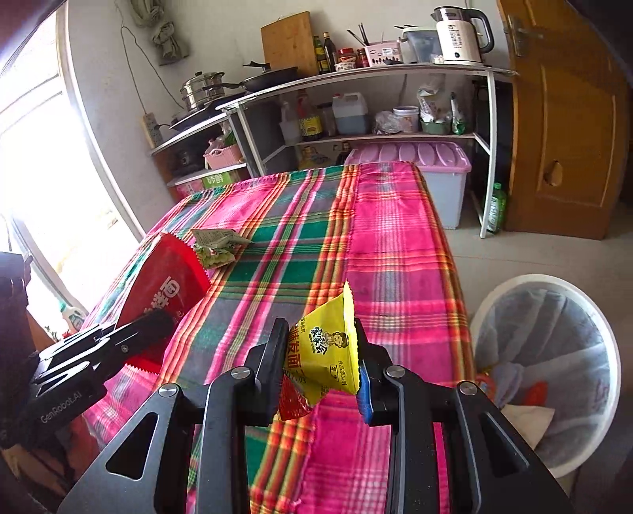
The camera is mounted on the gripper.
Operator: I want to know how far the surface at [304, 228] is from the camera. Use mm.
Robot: 325
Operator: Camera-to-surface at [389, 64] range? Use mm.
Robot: 573
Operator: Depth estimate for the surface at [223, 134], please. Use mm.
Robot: 1058
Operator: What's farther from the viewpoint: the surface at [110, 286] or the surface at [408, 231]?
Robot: surface at [110, 286]
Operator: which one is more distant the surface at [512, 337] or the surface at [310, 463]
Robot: surface at [512, 337]
